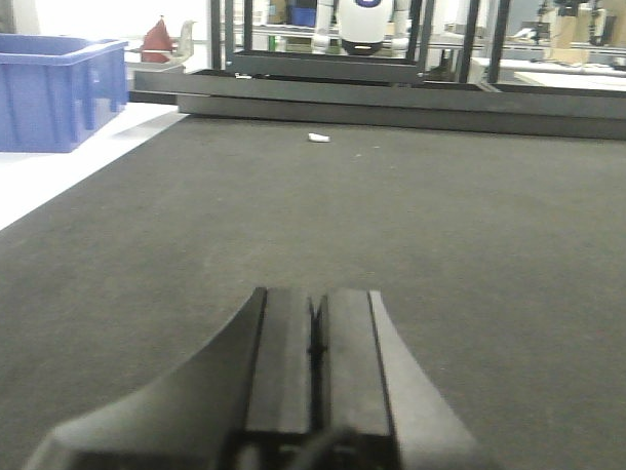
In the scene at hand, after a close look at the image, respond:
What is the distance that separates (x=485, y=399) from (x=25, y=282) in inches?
13.93

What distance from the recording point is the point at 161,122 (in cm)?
111.0

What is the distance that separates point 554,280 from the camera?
0.454 metres

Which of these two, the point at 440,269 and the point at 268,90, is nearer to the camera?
the point at 440,269

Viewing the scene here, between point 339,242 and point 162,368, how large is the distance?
0.754ft

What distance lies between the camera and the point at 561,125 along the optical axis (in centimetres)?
97.5

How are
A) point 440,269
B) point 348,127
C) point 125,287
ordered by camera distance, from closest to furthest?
1. point 125,287
2. point 440,269
3. point 348,127

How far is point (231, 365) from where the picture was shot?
8.6 centimetres

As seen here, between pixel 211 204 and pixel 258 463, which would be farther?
pixel 211 204

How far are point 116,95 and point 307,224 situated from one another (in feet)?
2.540

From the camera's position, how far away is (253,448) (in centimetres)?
7.1

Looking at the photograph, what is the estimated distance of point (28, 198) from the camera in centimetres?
66.7

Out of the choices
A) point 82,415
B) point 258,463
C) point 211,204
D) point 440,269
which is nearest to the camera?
point 258,463

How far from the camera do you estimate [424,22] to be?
1.566m

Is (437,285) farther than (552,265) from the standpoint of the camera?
No

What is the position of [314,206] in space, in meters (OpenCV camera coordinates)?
(0.002, -0.033, 0.590)

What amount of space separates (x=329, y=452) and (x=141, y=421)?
26 mm

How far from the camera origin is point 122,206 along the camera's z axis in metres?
0.569

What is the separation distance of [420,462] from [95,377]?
0.952 feet

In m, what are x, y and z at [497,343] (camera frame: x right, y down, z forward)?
(0.129, 0.076, 0.362)

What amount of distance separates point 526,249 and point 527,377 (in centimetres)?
20.8

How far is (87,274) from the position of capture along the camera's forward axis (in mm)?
425

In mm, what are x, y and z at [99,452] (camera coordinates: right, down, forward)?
(-25, 25, 59)
